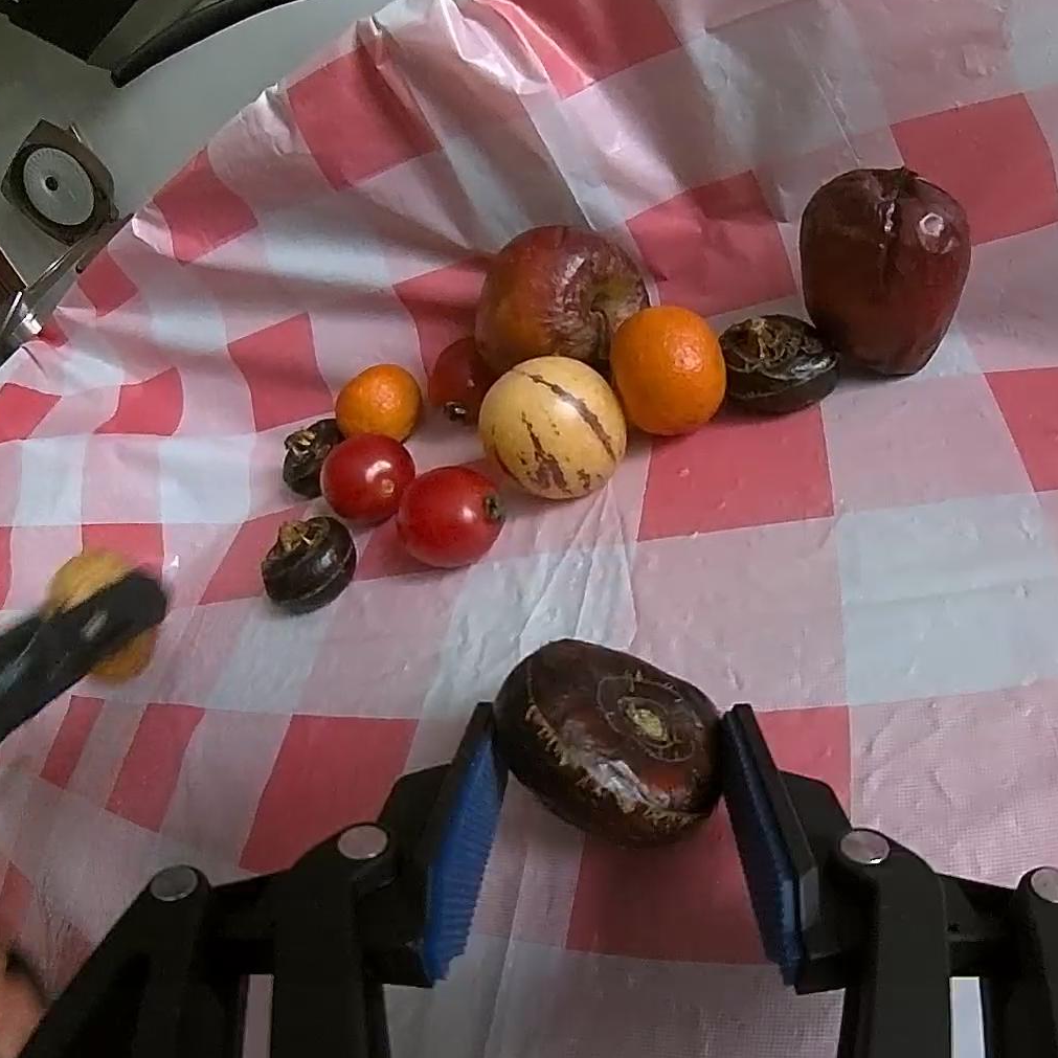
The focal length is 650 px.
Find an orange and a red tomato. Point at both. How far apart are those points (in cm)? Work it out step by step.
Orange: pixel (662, 354), depth: about 18.6 cm
Red tomato: pixel (448, 515), depth: about 19.2 cm
Gap across the image: about 8.1 cm
Depth gap = 19.2 - 18.6 = 0.6 cm
Total distance = sqrt(gap across the image^2 + depth gap^2) = sqrt(8.1^2 + 0.6^2) = 8.1 cm
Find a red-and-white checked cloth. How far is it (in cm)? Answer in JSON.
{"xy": [1000, 594], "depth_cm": 13.2}
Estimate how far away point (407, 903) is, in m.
0.068
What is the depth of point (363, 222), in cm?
23.6
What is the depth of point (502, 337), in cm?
21.4
